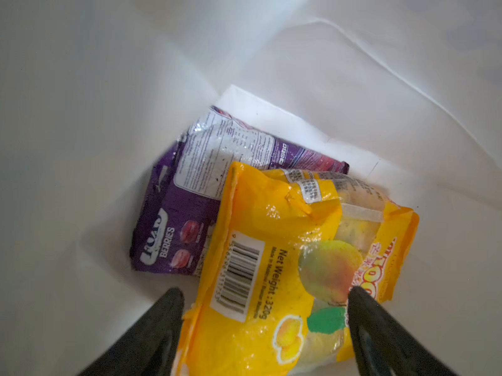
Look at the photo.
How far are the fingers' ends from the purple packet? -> About 91 millimeters.
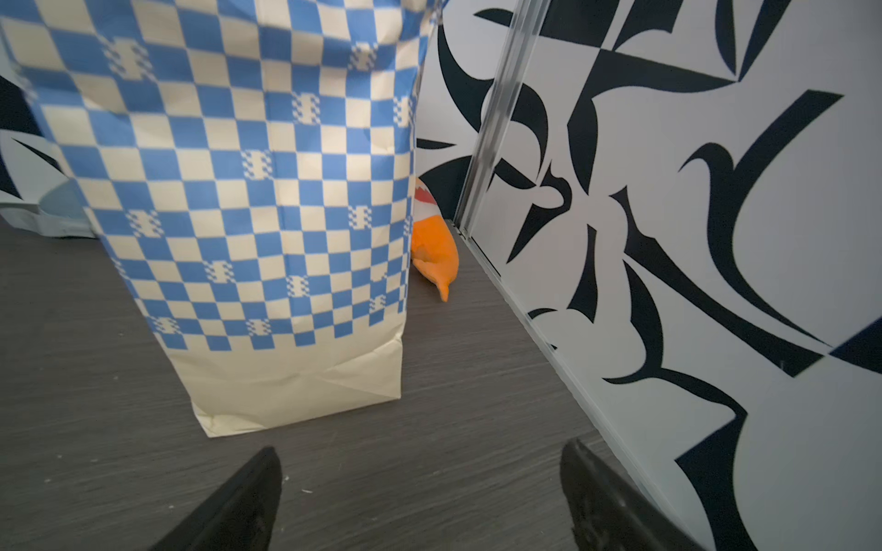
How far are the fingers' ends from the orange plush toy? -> About 342 millimeters.
